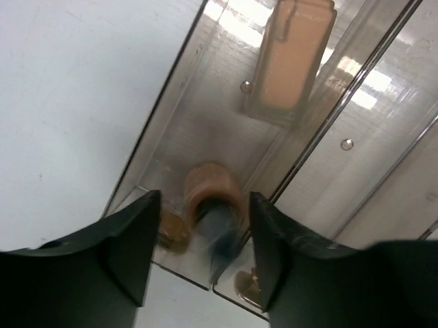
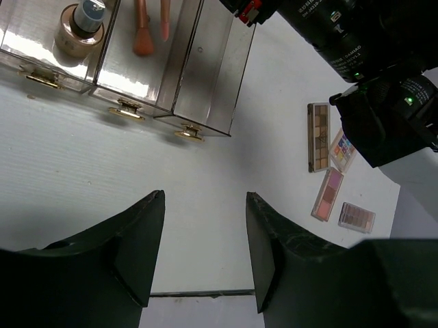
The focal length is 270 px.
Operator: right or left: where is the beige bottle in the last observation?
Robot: left
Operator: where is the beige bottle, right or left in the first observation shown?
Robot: right
